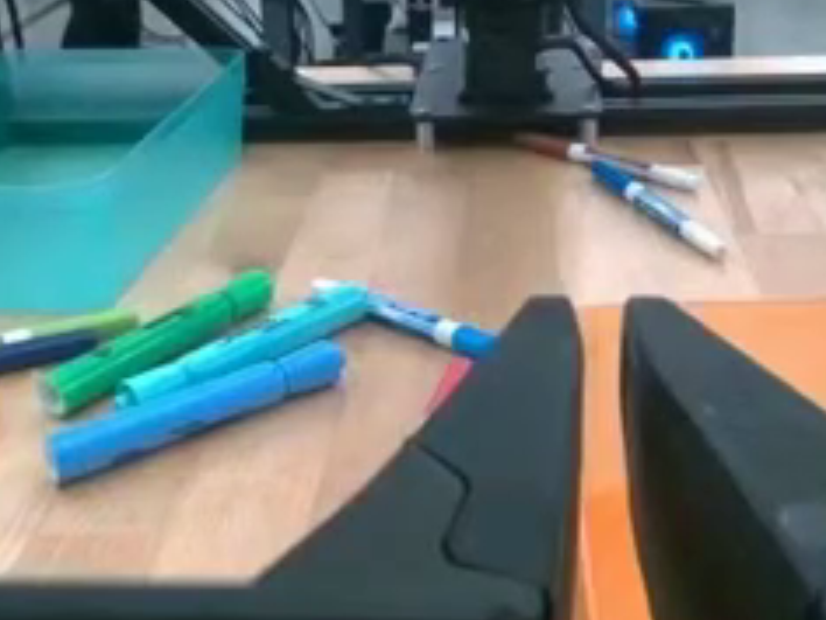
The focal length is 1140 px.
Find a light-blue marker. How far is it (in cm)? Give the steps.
Pixel: (103, 443)
Endpoints: (52, 460), (343, 361)
Size in the image = sqrt((343 - 52)^2 + (460 - 361)^2) = 307 px
True size ≈ 11.0 cm
Distance = focal length * true size / size in the image = 1140 * 11.0 / 307 = 40.8 cm
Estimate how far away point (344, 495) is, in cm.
38.3
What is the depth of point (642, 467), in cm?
9.4
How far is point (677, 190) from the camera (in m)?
0.613
